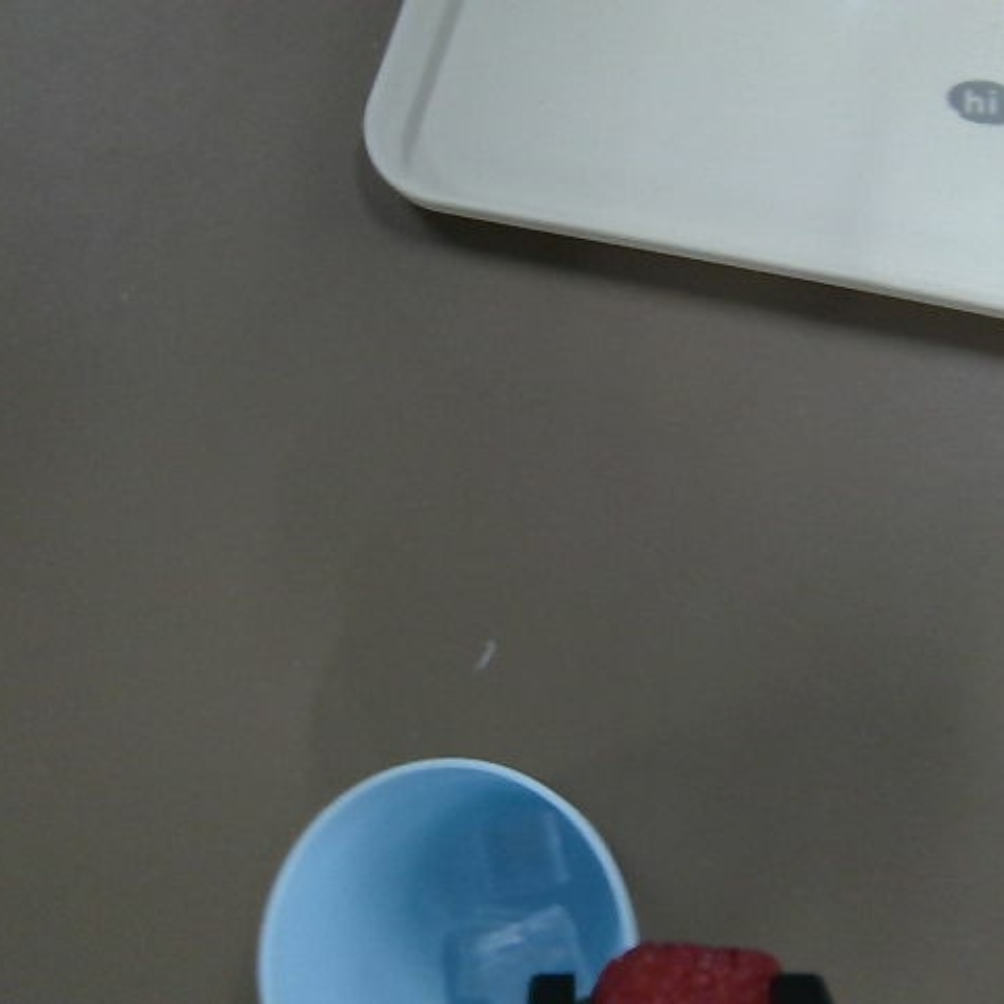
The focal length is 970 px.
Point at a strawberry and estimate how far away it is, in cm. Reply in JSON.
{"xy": [657, 973], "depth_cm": 15.0}
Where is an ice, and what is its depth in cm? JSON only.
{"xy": [494, 952], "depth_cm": 26.5}
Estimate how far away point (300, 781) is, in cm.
28.9
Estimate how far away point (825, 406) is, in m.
0.300
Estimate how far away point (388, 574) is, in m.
0.302
